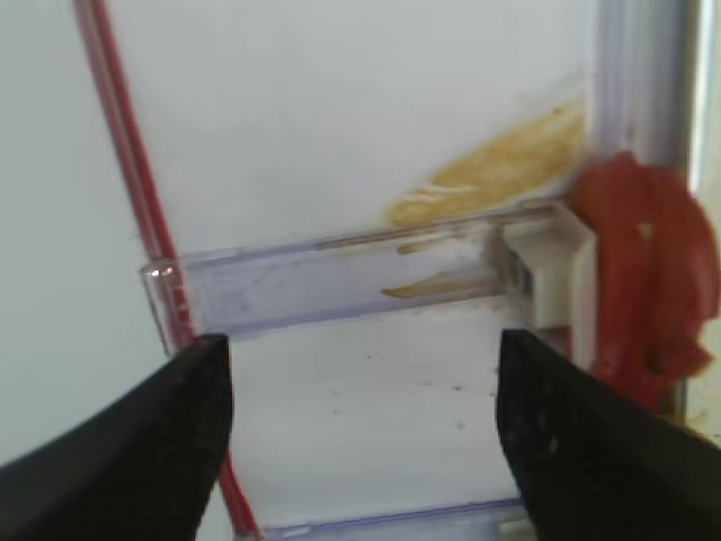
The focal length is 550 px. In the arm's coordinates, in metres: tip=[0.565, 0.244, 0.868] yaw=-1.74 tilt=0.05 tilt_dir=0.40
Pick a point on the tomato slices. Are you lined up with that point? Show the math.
Tomato slices: pixel (637, 283)
Spot straight below the gripper: (368, 238)
Offset right in the picture ≈ 0.075 m
Offset up in the picture ≈ 0.005 m (measured parallel to the ground, though from here the point appears below the landing spot)
Picture right, in the arm's axes = (cos(yaw), sin(yaw)) = (cos(-1.74), sin(-1.74)) = (-0.168, -0.986)
Picture up, in the arm's axes = (-sin(yaw), cos(yaw)) = (0.986, -0.168)
Move = offset right × picture right + offset up × picture up = 0.075 × (-0.168, -0.986) + 0.005 × (0.986, -0.168) = (-0.008, -0.075) m
Target = tip + move = (0.565, 0.244) + (-0.008, -0.075) = (0.557, 0.169) m
Distance to move = √((-0.008)² + (-0.075)²) = 0.075 m
Lined up (within 0.02 m)? 0.075 ≥ 0.02, so no
